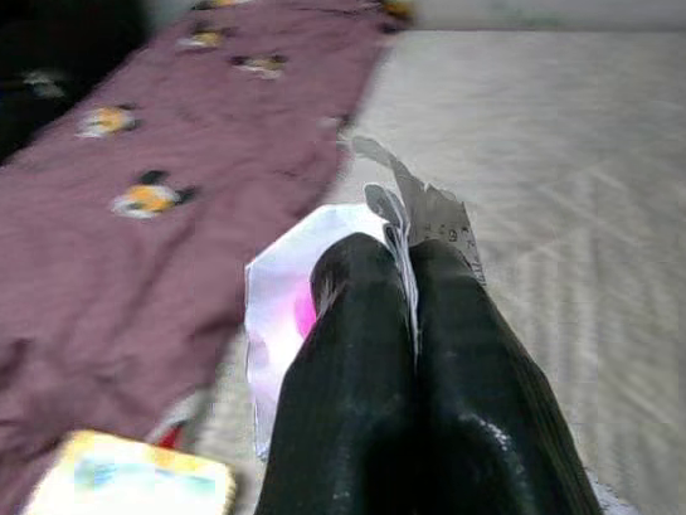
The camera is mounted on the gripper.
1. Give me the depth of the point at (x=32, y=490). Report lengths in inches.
18.0
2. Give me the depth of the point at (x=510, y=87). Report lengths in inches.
37.6
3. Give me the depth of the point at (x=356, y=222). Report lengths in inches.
4.5
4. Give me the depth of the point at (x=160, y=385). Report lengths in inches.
20.4
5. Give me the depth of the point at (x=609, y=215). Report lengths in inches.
26.3
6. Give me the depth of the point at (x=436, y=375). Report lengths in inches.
2.5
